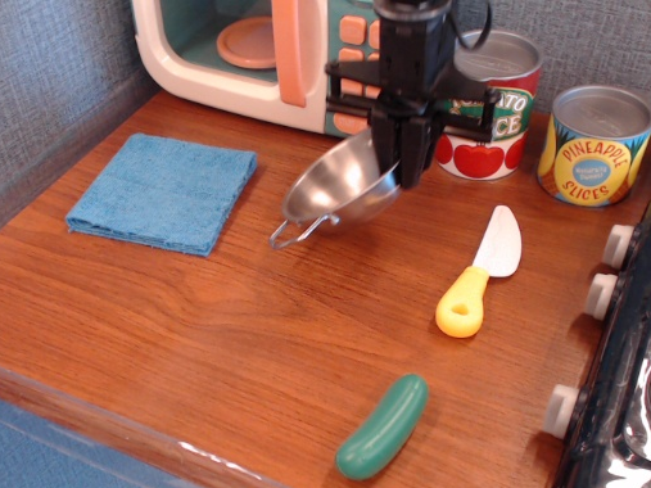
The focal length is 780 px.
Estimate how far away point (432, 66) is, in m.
0.422
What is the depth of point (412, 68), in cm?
42.1
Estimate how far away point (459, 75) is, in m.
0.438
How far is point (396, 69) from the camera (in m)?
0.426
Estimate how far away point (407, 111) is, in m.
0.449
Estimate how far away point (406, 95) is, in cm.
43.1
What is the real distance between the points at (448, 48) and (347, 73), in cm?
5.9
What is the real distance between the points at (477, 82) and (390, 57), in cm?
5.1
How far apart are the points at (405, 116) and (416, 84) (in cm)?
2.8
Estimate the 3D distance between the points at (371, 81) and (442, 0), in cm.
5.8
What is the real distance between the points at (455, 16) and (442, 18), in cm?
3.9
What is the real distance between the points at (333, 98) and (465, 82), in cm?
8.0
